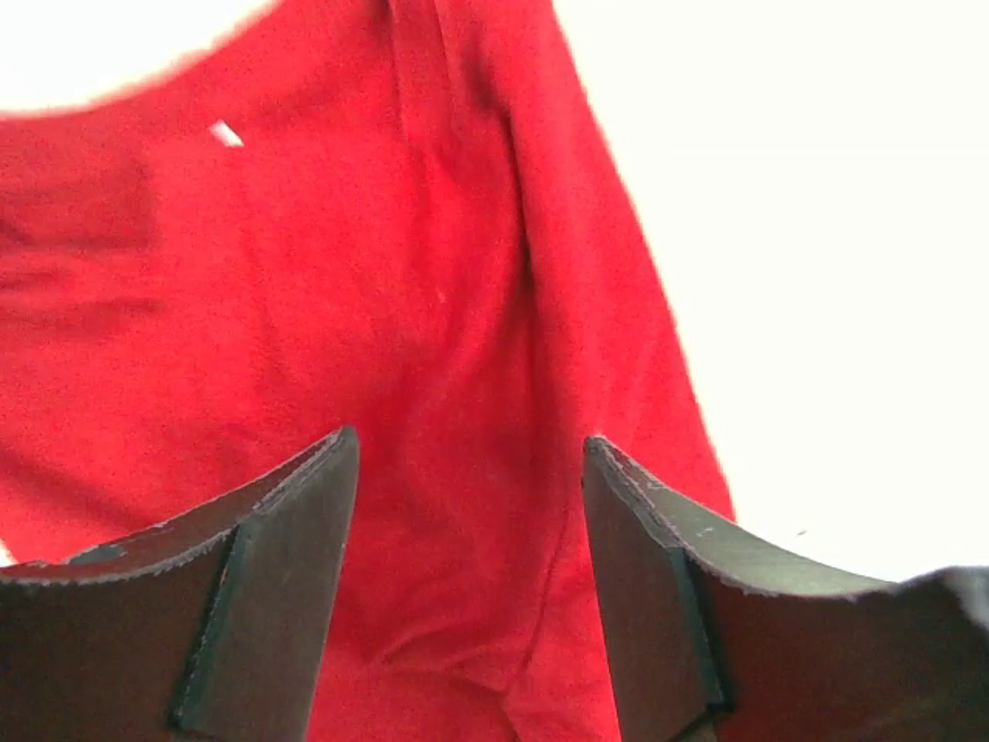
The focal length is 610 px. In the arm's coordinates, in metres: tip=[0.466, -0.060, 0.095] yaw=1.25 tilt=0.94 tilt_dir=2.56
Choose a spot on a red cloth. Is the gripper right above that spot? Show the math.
Red cloth: pixel (413, 263)
Spot straight below the gripper: (413, 427)
Error right in the picture ~ -0.001 m
Error up in the picture ~ 0.057 m
Picture right, in the arm's axes = (cos(yaw), sin(yaw)) = (cos(1.25), sin(1.25)) = (0.315, 0.949)
Picture up, in the arm's axes = (-sin(yaw), cos(yaw)) = (-0.949, 0.315)
Move = error right * picture right + error up * picture up = -0.001 * (0.315, 0.949) + 0.057 * (-0.949, 0.315) = (-0.054, 0.017) m
New position = tip + move = (0.466, -0.060) + (-0.054, 0.017) = (0.412, -0.043) m
Length of the move = sqrt((-0.054)**2 + 0.017**2) = 0.057 m
Lined up (within 0.02 m)? 0.057 >= 0.02, so no
